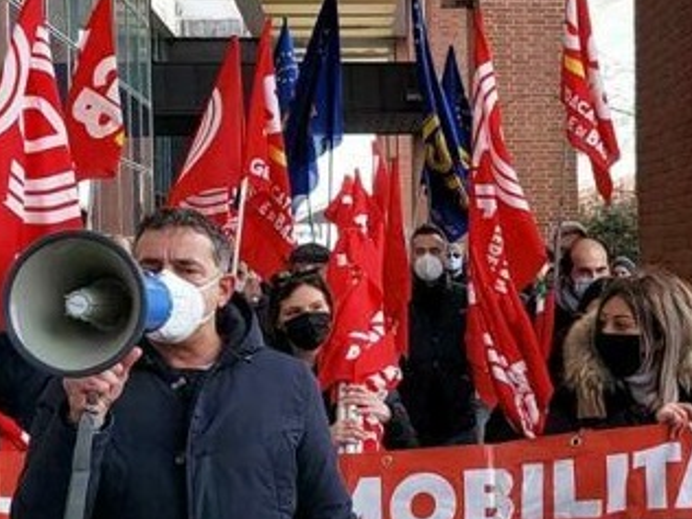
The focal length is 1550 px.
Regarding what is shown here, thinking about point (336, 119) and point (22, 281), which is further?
point (336, 119)

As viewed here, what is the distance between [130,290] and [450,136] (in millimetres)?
8712

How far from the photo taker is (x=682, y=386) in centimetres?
483

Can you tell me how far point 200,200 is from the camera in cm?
805

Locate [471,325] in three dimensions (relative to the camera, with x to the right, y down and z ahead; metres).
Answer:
(0.54, 0.28, 6.69)

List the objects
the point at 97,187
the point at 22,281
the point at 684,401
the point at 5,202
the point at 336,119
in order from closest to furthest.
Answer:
the point at 22,281 < the point at 684,401 < the point at 5,202 < the point at 336,119 < the point at 97,187

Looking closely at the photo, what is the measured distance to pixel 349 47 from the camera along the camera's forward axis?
4345 cm

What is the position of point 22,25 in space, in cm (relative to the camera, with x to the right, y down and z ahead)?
(-128, -93, 613)

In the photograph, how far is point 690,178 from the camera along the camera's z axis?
8049 mm

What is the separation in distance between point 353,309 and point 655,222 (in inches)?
146

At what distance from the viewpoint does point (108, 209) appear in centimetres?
1714

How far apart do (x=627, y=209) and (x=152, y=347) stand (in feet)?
69.8

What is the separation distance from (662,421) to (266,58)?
4462 mm

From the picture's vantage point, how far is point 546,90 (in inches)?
811

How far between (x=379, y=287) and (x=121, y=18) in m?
14.8

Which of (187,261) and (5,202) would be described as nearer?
(187,261)

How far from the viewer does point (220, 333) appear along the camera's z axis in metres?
3.15

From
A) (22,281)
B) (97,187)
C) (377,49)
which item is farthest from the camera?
(377,49)

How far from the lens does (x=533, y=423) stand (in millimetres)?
6497

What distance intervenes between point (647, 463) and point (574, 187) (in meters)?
16.7

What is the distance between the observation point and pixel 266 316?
6367 millimetres

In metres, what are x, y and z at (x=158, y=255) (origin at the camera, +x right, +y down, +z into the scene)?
(-0.36, -0.01, 3.01)

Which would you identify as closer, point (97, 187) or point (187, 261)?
point (187, 261)
